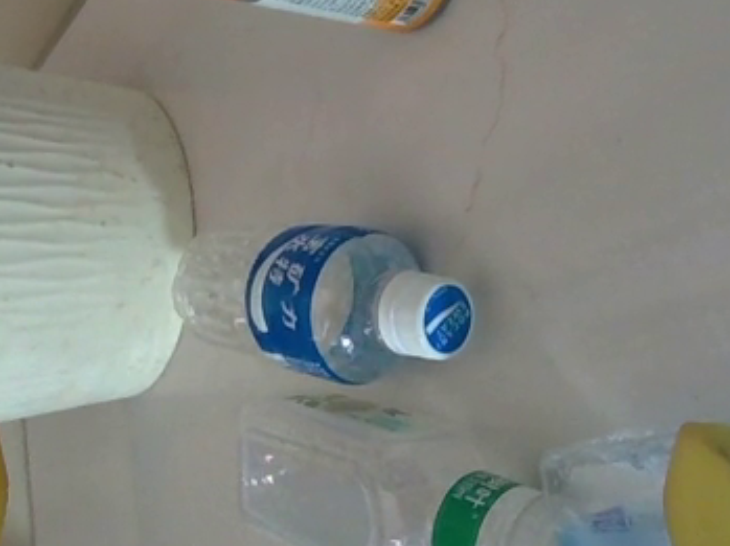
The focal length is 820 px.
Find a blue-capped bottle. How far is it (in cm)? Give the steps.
Pixel: (335, 302)
Edge pixels: (304, 370), (346, 227)
Size in the image = sqrt((346 - 304)^2 + (370 - 227)^2) = 149 px
Actual size: about 5.8 cm
Depth = focal length * actual size / size in the image = 820 * 5.8 / 149 = 31.9 cm
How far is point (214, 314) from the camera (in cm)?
37.7
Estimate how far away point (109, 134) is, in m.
0.502
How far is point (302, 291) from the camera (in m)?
0.317
